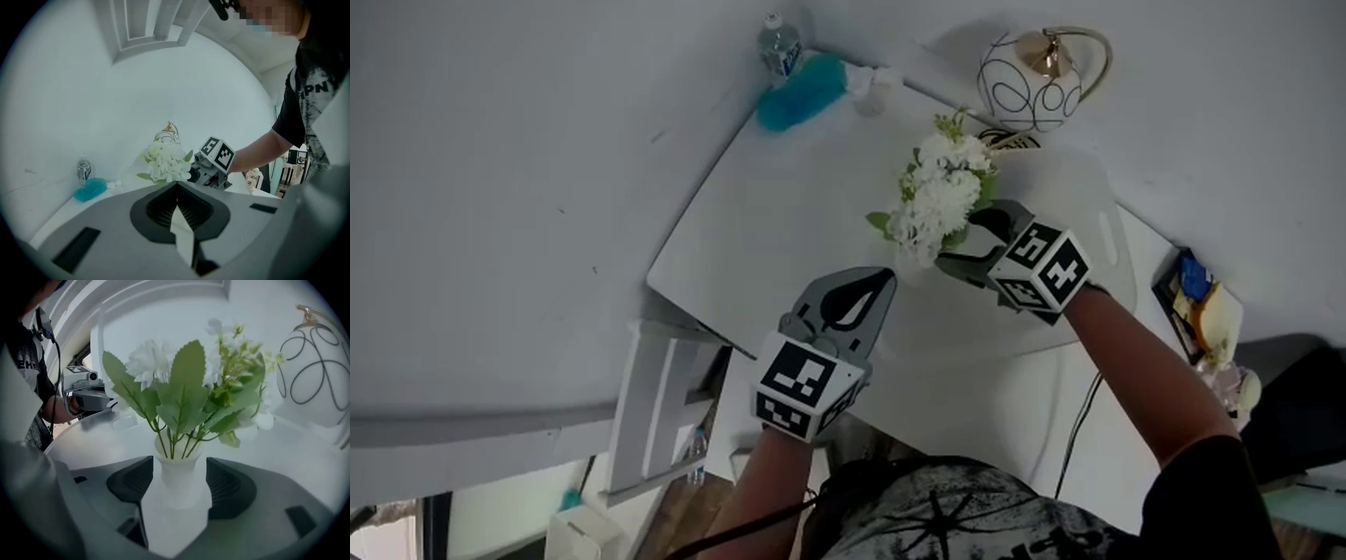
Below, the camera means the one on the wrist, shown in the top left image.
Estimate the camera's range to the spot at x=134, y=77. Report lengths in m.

0.395

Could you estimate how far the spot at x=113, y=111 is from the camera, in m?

0.406

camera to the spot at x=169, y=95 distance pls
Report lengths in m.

0.464

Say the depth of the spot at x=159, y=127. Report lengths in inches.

19.3

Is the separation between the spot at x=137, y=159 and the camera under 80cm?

Yep

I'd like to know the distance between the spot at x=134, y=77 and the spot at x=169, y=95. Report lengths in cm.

24.5

